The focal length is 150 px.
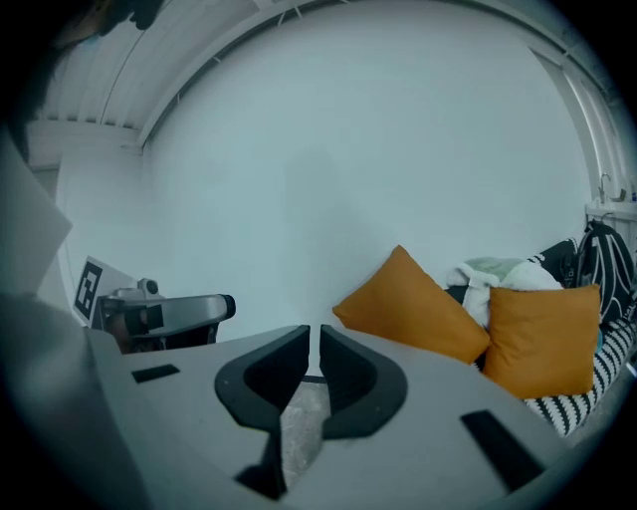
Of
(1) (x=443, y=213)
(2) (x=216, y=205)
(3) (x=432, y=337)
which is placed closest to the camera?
(3) (x=432, y=337)

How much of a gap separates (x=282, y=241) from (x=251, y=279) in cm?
31.7

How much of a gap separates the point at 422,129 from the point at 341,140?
34.9cm

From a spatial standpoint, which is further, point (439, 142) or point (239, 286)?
point (239, 286)

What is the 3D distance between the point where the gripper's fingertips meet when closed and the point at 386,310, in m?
0.49

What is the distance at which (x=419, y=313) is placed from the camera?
44.1 cm

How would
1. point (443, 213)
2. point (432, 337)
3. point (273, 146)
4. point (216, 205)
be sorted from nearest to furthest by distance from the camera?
point (432, 337)
point (443, 213)
point (273, 146)
point (216, 205)

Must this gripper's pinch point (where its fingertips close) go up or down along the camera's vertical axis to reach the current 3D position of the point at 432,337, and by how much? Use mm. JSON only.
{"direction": "down", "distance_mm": 224}

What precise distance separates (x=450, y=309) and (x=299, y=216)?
0.70m

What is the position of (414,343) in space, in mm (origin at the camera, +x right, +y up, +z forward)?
(320, -302, 412)

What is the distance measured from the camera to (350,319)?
0.56 meters

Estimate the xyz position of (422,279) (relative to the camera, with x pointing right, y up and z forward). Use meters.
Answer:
(0.380, -0.096, 0.486)

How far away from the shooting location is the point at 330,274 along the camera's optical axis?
0.69m

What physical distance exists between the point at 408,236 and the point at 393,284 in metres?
0.21

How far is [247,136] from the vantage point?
0.65 meters

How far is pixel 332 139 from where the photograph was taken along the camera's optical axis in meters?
0.55

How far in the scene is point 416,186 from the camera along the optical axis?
0.51 metres

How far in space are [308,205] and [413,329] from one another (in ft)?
2.08

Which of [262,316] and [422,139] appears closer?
[422,139]

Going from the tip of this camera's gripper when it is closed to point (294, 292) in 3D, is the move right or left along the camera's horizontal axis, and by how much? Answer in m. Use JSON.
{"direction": "left", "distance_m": 0.124}

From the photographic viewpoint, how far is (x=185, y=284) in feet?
3.53

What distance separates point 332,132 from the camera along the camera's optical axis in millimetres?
546

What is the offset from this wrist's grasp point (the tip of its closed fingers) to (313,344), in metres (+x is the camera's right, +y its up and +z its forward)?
(-0.030, -0.485, 0.705)

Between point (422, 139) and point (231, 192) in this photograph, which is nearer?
point (422, 139)

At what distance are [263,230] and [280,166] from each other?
12.70 inches

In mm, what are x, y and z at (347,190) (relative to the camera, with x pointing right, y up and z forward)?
(118, 259, 589)

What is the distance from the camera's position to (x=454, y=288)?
0.51 meters
